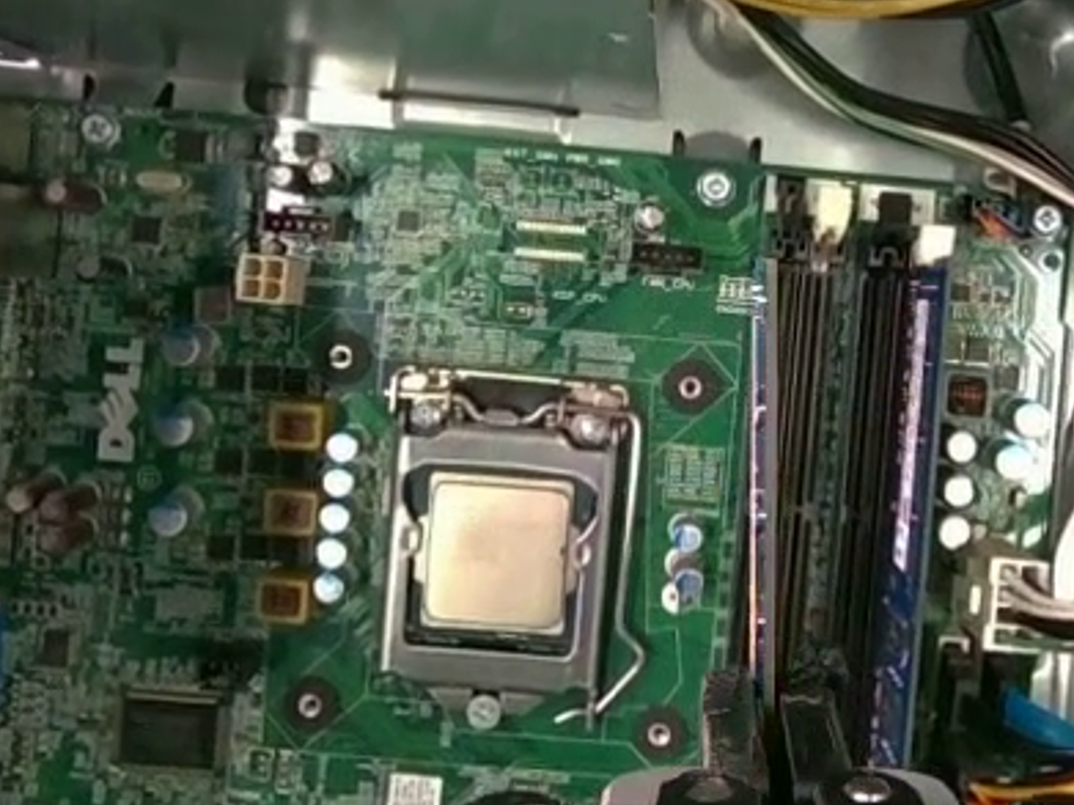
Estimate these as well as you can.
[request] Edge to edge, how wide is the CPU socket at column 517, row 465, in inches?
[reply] 1.9 inches.
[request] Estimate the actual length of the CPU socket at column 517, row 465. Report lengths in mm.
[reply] 67 millimeters.
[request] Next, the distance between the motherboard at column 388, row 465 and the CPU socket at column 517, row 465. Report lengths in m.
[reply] 0.028 meters.
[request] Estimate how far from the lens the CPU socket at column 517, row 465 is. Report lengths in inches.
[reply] 9.0 inches.
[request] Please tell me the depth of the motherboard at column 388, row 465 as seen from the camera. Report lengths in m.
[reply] 0.232 meters.
